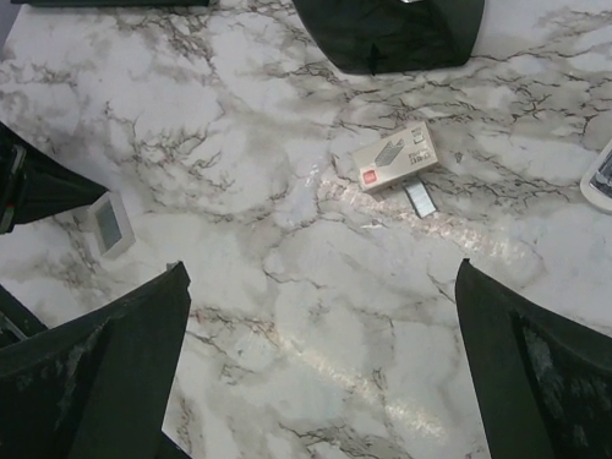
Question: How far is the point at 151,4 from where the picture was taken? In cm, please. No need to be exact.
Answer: 48 centimeters

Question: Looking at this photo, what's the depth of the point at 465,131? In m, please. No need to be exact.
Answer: 0.31 meters

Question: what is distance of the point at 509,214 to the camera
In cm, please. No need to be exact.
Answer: 28 centimeters

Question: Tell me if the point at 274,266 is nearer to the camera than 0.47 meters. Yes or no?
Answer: yes

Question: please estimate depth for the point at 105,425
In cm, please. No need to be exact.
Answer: 10 centimeters

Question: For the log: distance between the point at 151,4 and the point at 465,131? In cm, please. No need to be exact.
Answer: 35 centimeters

